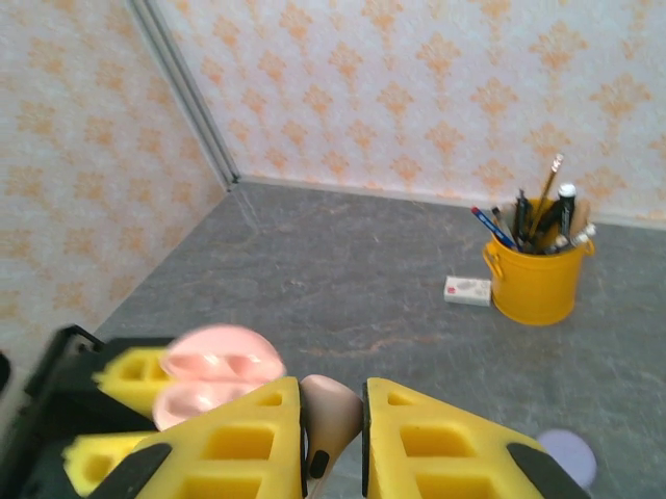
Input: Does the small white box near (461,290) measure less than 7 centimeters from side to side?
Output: yes
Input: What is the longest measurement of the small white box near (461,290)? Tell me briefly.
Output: I make the small white box near (461,290) about 5.5 centimeters.
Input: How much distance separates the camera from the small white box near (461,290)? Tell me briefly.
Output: Roughly 51.1 centimeters.
